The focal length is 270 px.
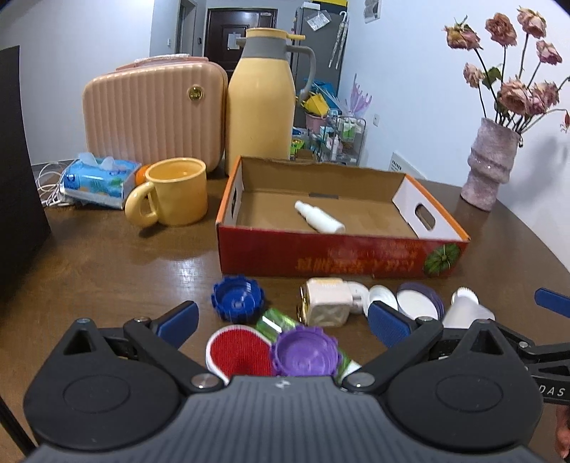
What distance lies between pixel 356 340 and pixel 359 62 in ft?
8.285

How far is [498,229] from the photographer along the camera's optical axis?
0.501 meters

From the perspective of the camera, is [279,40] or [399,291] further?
[279,40]

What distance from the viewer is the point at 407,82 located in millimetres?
1273

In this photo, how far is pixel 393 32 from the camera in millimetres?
1317

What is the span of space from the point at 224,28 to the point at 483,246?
4.846m

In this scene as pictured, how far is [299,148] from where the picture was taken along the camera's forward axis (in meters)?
2.621

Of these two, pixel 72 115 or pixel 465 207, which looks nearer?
pixel 465 207

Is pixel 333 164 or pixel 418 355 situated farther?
pixel 333 164

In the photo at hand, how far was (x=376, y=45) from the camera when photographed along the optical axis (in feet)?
5.302

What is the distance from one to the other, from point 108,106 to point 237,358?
508 mm

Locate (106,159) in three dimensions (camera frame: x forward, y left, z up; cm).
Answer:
(37.8, 31.1, 13.7)

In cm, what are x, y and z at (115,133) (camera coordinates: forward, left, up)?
(42.8, 33.8, 21.1)

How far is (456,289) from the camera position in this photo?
32.3cm

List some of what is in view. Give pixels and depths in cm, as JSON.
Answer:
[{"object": "red disc", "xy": [239, 351], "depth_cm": 20.1}, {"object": "cardboard box", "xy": [342, 246], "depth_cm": 28.8}, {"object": "white spray bottle", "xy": [320, 221], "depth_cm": 38.6}, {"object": "table", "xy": [107, 264], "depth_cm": 29.9}]

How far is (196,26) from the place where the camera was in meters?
2.996

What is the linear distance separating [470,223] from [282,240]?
1.593 ft

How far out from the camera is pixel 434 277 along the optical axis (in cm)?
33.5
